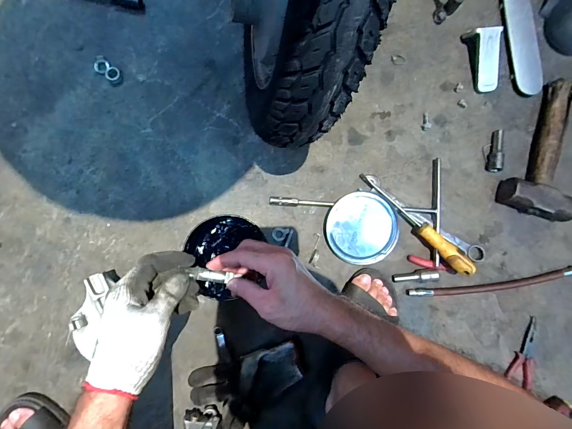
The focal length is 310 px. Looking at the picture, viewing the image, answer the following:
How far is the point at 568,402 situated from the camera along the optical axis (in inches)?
22.81

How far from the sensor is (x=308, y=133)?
1.075ft

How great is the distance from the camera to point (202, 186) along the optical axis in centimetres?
54.3

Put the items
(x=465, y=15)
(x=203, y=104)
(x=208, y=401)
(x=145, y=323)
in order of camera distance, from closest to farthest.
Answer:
1. (x=145, y=323)
2. (x=208, y=401)
3. (x=203, y=104)
4. (x=465, y=15)

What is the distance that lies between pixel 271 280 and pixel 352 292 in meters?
0.242

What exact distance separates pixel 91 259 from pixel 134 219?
0.096 m

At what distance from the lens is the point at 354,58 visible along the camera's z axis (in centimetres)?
24.5

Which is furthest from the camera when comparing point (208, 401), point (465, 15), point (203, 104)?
point (465, 15)

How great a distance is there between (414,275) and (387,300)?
0.073 m

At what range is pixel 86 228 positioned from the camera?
0.525m

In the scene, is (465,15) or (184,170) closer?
(184,170)

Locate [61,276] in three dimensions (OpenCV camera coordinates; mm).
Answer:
(-377, 104, 517)

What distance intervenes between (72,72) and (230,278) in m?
0.481

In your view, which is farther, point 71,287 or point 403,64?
point 403,64

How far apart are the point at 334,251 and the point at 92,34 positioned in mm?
575

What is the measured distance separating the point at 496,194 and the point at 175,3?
0.692 meters

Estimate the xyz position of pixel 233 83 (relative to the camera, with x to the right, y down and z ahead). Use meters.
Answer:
(-0.095, -0.237, 0.556)

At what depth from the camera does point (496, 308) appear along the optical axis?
0.580m

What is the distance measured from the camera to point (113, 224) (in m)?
0.529

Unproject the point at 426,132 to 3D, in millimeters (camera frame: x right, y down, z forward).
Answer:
(266, -155, 582)

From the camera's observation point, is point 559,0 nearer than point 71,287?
No

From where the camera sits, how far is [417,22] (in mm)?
591

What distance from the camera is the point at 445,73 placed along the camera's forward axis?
1.961 feet
